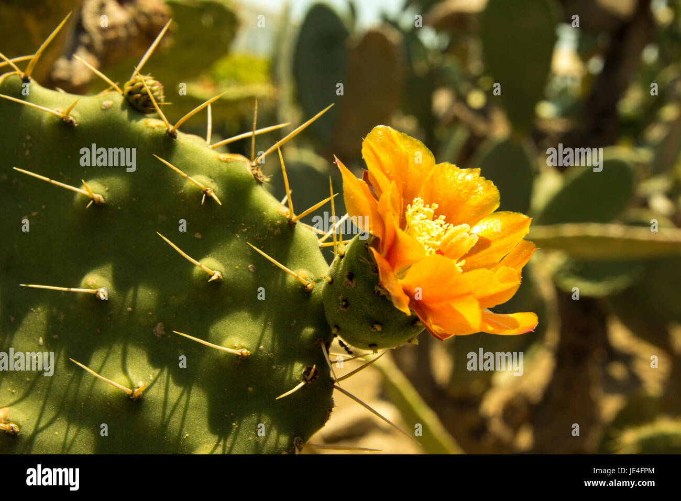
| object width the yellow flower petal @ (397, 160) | 22 mm |
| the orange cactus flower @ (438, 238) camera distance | 250 mm |
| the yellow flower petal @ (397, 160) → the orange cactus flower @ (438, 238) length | 27 mm |
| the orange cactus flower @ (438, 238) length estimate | 72 mm |
